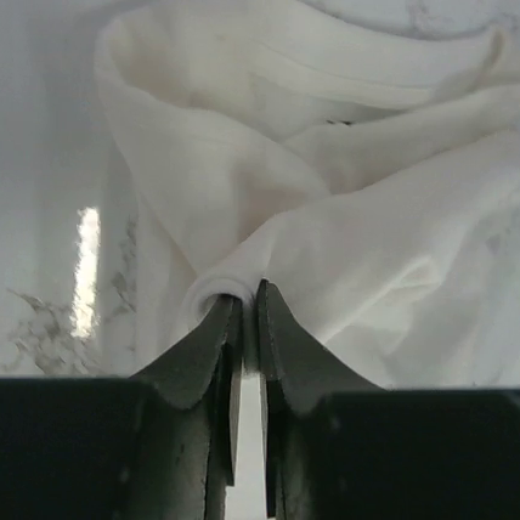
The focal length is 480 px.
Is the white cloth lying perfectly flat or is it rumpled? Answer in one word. Rumpled
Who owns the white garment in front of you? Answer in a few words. Can't tell from the photo.
Left or right of the claw is the t-shirt at pixel <344, 180>? right
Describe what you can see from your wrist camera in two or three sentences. A piece of white clothing lies on a shiny, pale surface with grey marbled markings. Two dark gripper fingers reach in from the bottom of the view, with a fold of the white fabric at their tips. A bright streak of reflected light shows on the surface at the left.
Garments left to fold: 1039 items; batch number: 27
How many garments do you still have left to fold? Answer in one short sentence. There are 1039 items left to fold.
